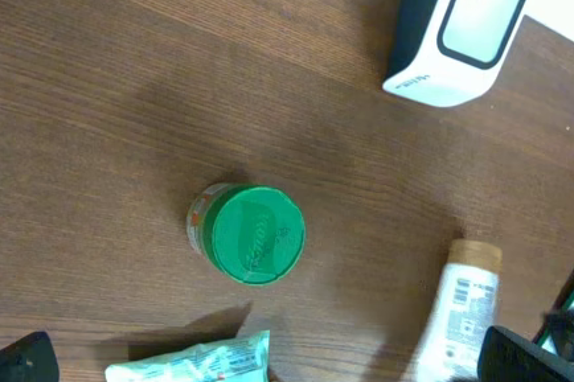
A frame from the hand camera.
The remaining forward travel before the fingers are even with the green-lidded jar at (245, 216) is 17 centimetres.
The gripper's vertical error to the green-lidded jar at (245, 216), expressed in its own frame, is 6 centimetres down.
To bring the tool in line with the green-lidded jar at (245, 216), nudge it left.
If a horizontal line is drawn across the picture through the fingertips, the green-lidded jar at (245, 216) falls above it.
